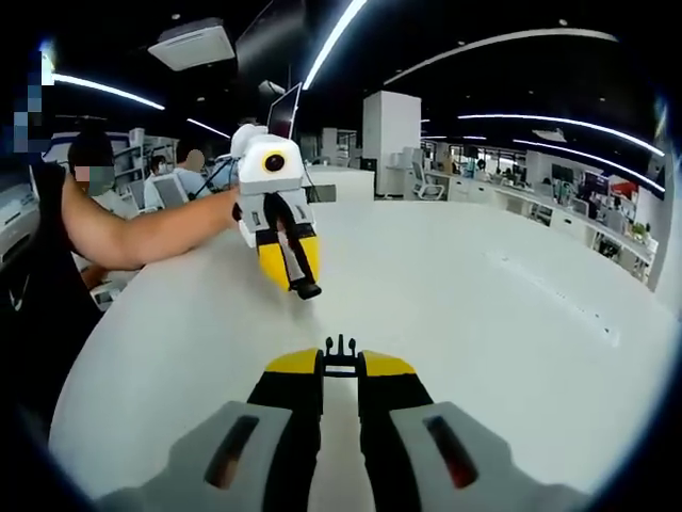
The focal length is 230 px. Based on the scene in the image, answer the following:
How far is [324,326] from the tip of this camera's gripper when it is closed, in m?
0.06

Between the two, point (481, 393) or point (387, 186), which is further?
point (387, 186)

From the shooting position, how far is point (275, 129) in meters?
0.80

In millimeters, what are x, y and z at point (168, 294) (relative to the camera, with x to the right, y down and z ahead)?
(-208, 50, 211)

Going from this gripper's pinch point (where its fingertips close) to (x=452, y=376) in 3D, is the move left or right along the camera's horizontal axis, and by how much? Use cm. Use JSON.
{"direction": "right", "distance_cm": 6.9}

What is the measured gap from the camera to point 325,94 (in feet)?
14.25

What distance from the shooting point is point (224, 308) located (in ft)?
0.65

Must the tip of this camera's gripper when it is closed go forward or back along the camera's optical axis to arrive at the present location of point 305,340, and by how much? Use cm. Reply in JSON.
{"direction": "forward", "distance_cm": 4.1}

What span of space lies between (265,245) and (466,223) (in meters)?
0.49

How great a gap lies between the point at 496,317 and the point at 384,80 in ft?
16.02

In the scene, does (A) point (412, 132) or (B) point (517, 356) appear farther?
(A) point (412, 132)

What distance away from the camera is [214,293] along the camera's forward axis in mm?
221

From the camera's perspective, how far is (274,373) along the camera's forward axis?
3.02 inches

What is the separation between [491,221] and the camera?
1.768 feet

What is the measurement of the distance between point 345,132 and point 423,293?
5.97 meters

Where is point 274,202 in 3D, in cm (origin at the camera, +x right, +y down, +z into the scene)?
(-8.1, -6.3, 26.2)

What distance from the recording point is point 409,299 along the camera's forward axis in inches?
8.66

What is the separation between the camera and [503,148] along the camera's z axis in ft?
12.21

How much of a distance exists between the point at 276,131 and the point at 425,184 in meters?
2.80

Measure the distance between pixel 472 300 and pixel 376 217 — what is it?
1.128 feet

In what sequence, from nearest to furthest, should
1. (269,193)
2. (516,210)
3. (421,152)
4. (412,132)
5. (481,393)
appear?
(481,393) < (269,193) < (516,210) < (421,152) < (412,132)

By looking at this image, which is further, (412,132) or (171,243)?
(412,132)

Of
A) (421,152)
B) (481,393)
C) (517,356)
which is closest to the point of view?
(481,393)

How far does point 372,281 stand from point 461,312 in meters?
0.11

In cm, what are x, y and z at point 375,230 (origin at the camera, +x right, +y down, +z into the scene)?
(6.8, -4.4, 42.5)

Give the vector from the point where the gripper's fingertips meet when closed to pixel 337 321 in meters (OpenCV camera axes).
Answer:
(-0.014, 0.004, 0.063)

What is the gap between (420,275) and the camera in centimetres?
26.4
